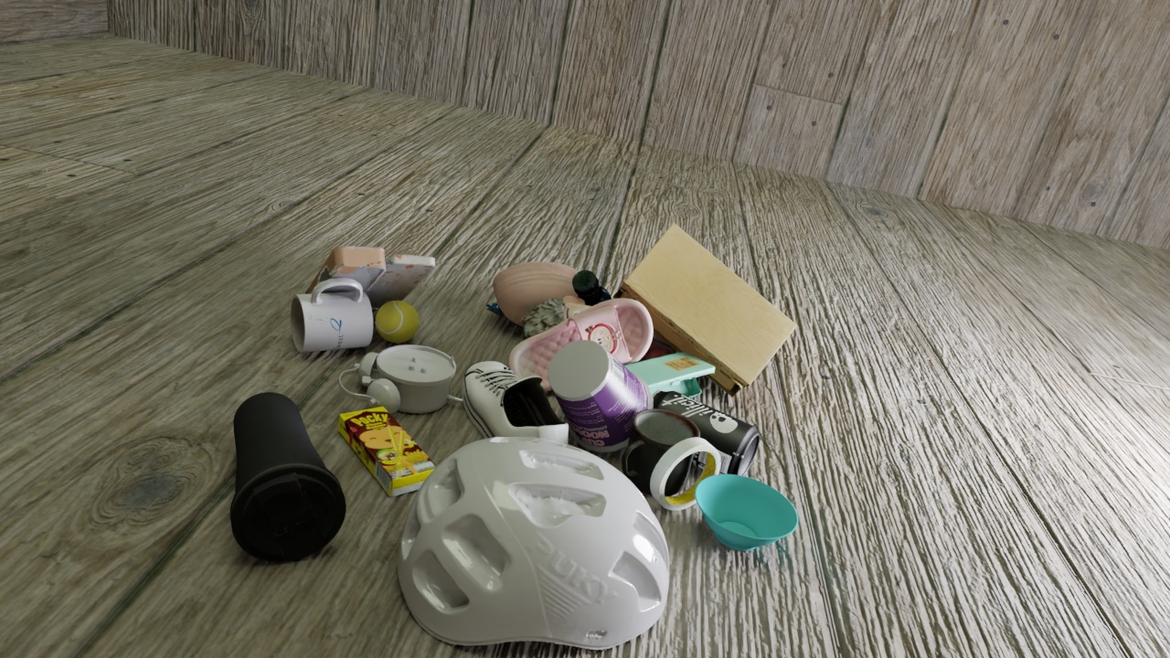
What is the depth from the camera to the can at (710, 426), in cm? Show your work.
Edge pixels: (653, 403), (758, 450)
Physical size across the line of sight: about 15.1 cm
Size in the image = sqrt((758 - 653)^2 + (450 - 403)^2) = 115 px
Focal length: about 840 px
Distance from the camera = focal length * physical size / size in the image = 840 * 15.1 / 115 = 110.3 cm
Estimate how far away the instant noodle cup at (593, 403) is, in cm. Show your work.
Edge pixels: (550, 361), (632, 430)
Physical size across the line of sight: about 13.8 cm
Size in the image = sqrt((632 - 550)^2 + (430 - 361)^2) = 107 px
Distance from the camera = focal length * physical size / size in the image = 840 * 13.8 / 107 = 108.3 cm
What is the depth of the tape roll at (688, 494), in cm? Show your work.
Edge pixels: (709, 442), (659, 503)
Physical size across the line of sight: about 9.5 cm
Size in the image = sqrt((709 - 659)^2 + (503 - 442)^2) = 79 px
Distance from the camera = focal length * physical size / size in the image = 840 * 9.5 / 79 = 101.0 cm
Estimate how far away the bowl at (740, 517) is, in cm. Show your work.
Edge pixels: (701, 512), (797, 512)
Physical size across the line of sight: about 11.2 cm
Size in the image = 797 - 701 = 96 px
Distance from the camera = focal length * physical size / size in the image = 840 * 11.2 / 96 = 98.0 cm
